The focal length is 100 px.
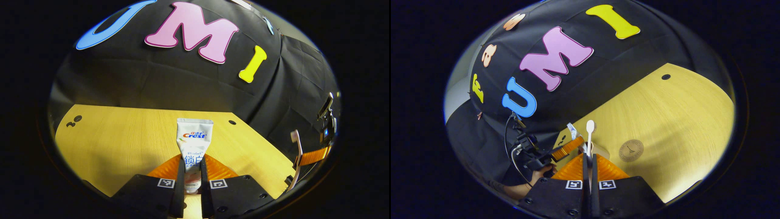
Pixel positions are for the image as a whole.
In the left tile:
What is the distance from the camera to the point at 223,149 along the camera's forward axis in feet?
1.08

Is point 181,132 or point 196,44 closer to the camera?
point 181,132

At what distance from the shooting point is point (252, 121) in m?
0.78

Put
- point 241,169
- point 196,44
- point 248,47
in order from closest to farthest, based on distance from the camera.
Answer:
point 241,169, point 196,44, point 248,47

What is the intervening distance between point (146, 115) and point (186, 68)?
28.2 centimetres

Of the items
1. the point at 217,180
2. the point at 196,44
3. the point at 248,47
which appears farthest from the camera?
the point at 248,47

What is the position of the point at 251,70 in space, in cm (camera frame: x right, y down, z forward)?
(35.2, -28.9, 47.1)

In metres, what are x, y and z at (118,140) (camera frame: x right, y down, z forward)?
(-0.238, 0.101, 0.227)

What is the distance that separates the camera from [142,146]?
0.25 meters

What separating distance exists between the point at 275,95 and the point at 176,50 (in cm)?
84.1

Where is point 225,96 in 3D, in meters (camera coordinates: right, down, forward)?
(0.183, -0.104, 0.542)

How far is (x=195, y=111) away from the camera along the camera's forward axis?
1.809ft

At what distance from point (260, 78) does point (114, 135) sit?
88.1 cm

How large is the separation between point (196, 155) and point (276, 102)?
0.88 m

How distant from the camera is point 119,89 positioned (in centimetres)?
30.6

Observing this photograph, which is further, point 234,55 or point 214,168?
point 234,55

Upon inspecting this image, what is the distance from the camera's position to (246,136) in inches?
17.82

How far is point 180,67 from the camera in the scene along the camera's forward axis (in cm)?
34.5

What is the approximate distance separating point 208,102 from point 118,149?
0.49 m

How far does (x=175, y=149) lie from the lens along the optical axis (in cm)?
28.1

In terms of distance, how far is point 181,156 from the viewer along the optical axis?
0.12 metres

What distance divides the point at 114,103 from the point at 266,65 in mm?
977

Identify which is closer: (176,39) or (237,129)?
(176,39)
